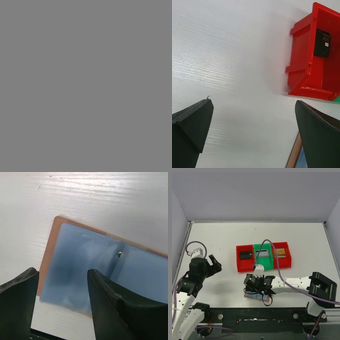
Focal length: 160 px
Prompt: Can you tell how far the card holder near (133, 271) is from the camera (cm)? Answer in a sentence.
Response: It's 16.2 cm away.

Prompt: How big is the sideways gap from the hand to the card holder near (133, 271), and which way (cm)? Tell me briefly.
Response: Roughly 7.4 cm to the right.

